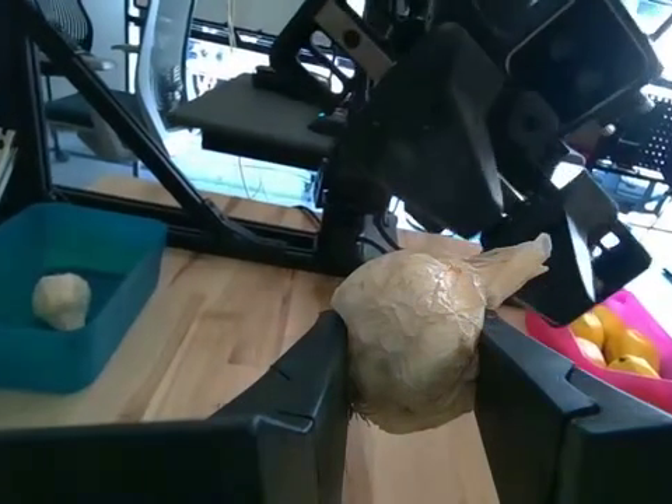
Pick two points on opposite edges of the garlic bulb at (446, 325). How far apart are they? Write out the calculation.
Actual span: about 3.2 cm
Endpoints: (439, 257), (457, 414)
Apparent span = sqrt((457 - 439)^2 + (414 - 257)^2) = 158 px
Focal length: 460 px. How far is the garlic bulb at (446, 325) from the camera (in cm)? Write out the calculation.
Depth = focal length * actual span / apparent span = 460 * 3.2 / 158 = 9.3 cm
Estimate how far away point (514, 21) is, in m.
0.19
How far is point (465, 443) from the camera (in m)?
0.38
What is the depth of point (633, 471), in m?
0.05
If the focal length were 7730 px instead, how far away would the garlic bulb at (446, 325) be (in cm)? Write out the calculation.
Depth = focal length * actual span / apparent span = 7730 * 3.2 / 158 = 156.6 cm
